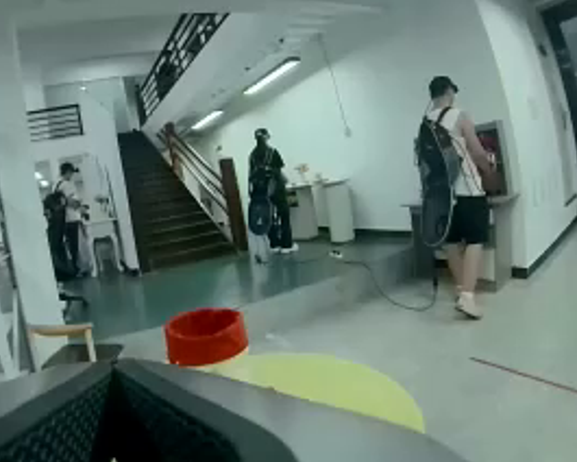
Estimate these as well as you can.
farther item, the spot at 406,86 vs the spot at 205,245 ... spot at 205,245
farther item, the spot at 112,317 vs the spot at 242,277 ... spot at 242,277
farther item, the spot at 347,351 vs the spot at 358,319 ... spot at 358,319
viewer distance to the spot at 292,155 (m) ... 5.02
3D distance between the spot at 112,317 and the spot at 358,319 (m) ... 1.95
